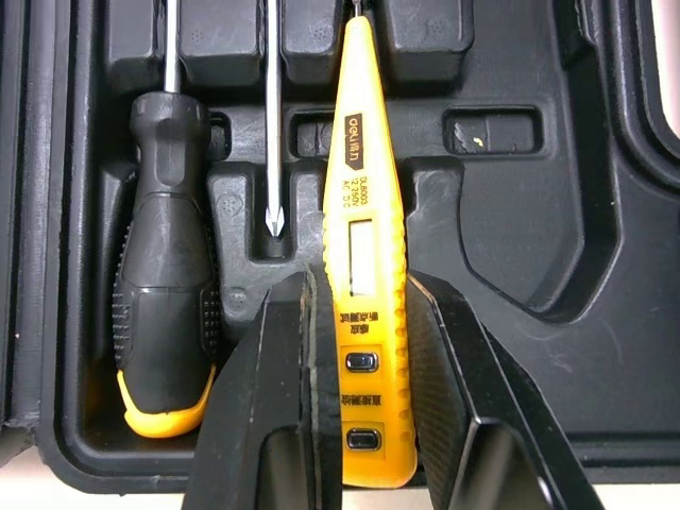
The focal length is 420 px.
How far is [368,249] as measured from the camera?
0.307 ft

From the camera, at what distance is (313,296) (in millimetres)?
84

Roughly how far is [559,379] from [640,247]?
42mm

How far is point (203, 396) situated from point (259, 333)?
40 millimetres

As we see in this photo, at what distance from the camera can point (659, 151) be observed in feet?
0.35

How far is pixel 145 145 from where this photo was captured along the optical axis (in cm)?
10.2

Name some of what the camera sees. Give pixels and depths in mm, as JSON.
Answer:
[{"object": "black-handled screwdriver", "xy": [165, 267], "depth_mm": 96}]

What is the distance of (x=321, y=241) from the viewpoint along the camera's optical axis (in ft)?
0.34

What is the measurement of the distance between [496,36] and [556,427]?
0.11 m

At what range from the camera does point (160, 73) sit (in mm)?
107

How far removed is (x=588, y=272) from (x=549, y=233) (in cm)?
1.5

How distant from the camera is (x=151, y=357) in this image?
9.3 centimetres

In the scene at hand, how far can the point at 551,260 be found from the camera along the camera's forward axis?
4.58 inches

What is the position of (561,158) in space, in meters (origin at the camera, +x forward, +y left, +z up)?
(0.119, -0.064, 0.027)

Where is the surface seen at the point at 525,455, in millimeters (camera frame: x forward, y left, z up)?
(53, -24, -26)
